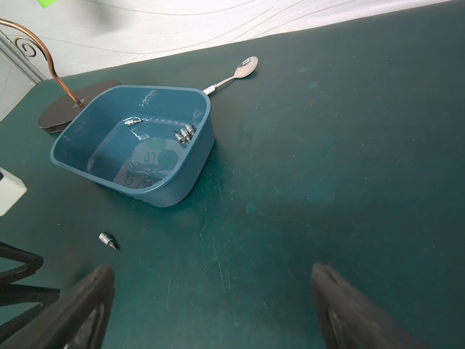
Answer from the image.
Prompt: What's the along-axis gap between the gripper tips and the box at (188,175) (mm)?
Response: 167 millimeters

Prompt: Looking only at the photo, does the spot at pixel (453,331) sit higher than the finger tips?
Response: no

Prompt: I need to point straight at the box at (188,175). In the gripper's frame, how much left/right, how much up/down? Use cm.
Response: 2.4 centimeters to the left, then 4.4 centimeters down

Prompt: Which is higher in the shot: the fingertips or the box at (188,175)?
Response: the box at (188,175)

